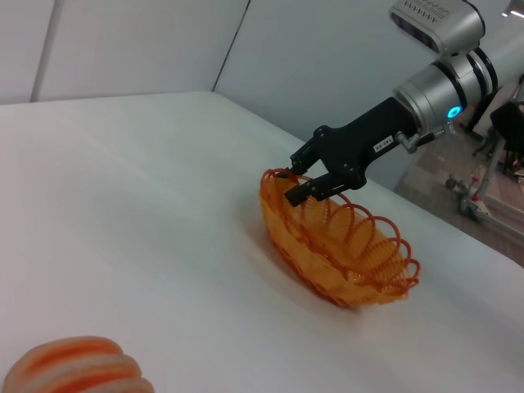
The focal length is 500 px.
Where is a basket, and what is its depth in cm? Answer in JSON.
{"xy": [332, 266], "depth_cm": 39.8}
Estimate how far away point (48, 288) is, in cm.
30.2
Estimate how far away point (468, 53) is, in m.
0.416
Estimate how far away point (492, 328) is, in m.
0.520
